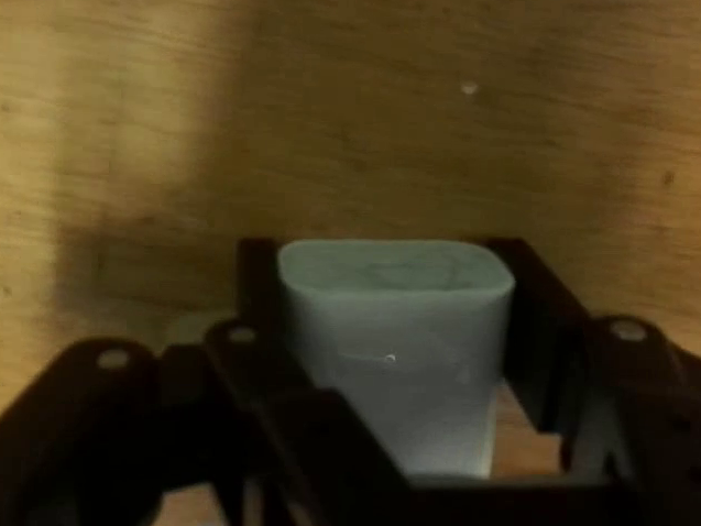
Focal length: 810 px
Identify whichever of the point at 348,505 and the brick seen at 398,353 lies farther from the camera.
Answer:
brick seen at 398,353
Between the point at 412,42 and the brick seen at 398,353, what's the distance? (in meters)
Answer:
0.058
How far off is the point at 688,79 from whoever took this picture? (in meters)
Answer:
0.162
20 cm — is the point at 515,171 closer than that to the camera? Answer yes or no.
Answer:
Yes.
